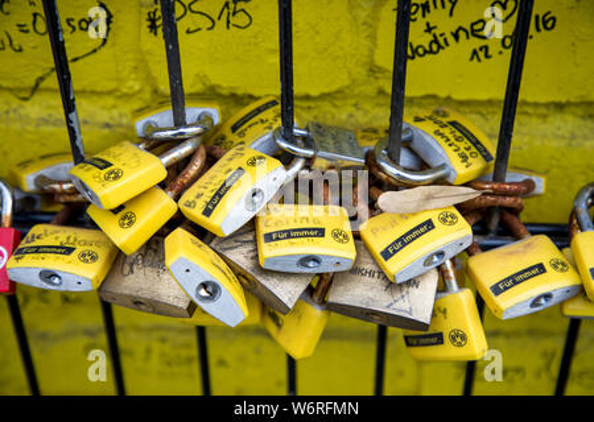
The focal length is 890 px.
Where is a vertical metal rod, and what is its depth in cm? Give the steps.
Location: (23, 344)
Opposite edges: (11, 294), (36, 394)
Size in pixels = √((36 - 11)² + (394 - 294)²) = 103 px
Actual size ≈ 6.0 cm
Distance from the camera = focal length · actual size / size in pixels = 890 · 6.0 / 103 = 51.8 cm
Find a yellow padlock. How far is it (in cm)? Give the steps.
Location: (127, 170)
Opposite edges: (78, 189), (211, 125)
Size in pixels = √((211 - 78)² + (189 - 125)²) = 148 px
Actual size ≈ 6.6 cm
Distance from the camera = focal length · actual size / size in pixels = 890 · 6.6 / 148 = 39.7 cm
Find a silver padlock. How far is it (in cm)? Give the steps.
Location: (383, 294)
Opposite edges: (333, 284), (432, 306)
Size in pixels = √((432 - 333)² + (306 - 284)²) = 101 px
Actual size ≈ 4.7 cm
Distance from the camera = focal length · actual size / size in pixels = 890 · 4.7 / 101 = 41.4 cm
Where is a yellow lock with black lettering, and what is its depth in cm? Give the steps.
Location: (523, 277)
Opposite edges: (470, 278), (578, 274)
Size in pixels = √((578 - 470)² + (278 - 274)²) = 108 px
Actual size ≈ 5.0 cm
Distance from the camera = focal length · actual size / size in pixels = 890 · 5.0 / 108 = 41.2 cm
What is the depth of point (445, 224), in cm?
40.5
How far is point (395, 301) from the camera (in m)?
0.41
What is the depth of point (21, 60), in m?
0.51
